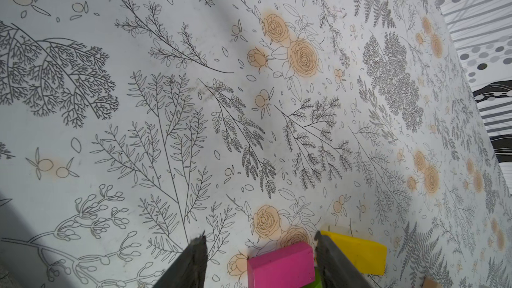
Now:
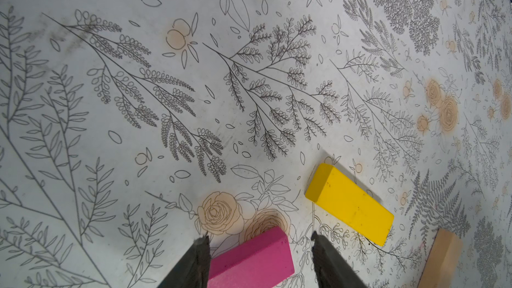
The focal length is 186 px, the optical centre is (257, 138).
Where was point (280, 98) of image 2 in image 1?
[314, 147]
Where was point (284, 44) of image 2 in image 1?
[320, 112]
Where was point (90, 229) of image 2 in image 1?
[190, 213]
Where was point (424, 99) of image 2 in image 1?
[412, 165]
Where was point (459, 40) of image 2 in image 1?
[438, 125]
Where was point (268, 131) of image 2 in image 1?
[304, 168]
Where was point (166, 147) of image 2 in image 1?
[243, 167]
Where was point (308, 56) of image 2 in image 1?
[334, 122]
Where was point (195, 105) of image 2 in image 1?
[264, 142]
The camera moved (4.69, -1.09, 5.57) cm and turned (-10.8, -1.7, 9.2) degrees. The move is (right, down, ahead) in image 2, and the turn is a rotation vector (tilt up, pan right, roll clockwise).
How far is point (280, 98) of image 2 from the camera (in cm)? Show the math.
In image 1: (314, 147)
Lens distortion: small
Corrected for the turn = (314, 147) rotated by (10.8, 1.7, -9.2) degrees = (319, 102)
Parallax in x = 319 - 280 = 39 px
Pixels from centre = 319 - 257 = 62 px
Depth = (focal length * move right - pixels from centre * move ahead) / parallax = (186 * 4.69 - 62 * 5.57) / 39 = (872.34 - 345.34) / 39 = 527 / 39 = 13.5 cm
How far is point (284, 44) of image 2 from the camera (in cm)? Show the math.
In image 1: (320, 112)
Lens distortion: small, but non-square pixels can throw off triangulation
Depth ~ 13.5 cm
